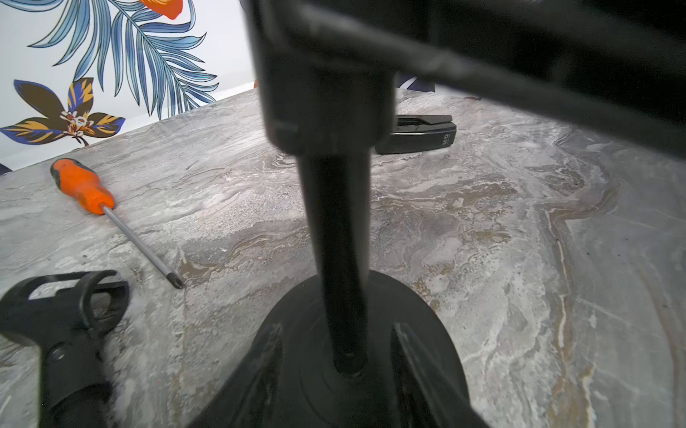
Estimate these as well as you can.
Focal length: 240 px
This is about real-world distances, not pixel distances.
The straight-line distance between the point at column 169, row 379 and the point at column 466, row 303 is 18 cm.
Straight-line distance, the point at column 466, row 219 to the point at column 418, row 385: 17 cm.
As for the point at column 466, row 219 and the point at column 65, row 163, the farther away is the point at column 65, row 163.
